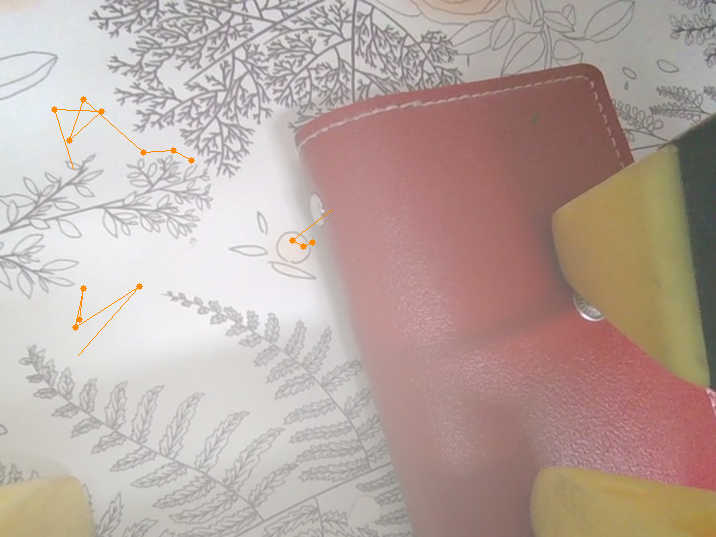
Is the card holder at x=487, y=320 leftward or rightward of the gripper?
Right.
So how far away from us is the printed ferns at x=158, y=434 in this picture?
Roughly 9.8 cm.
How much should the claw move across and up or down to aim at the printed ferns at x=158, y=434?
3.3 cm to the left; 0.6 cm up.
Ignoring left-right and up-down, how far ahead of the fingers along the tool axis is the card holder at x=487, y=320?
Roughly 1.6 cm.
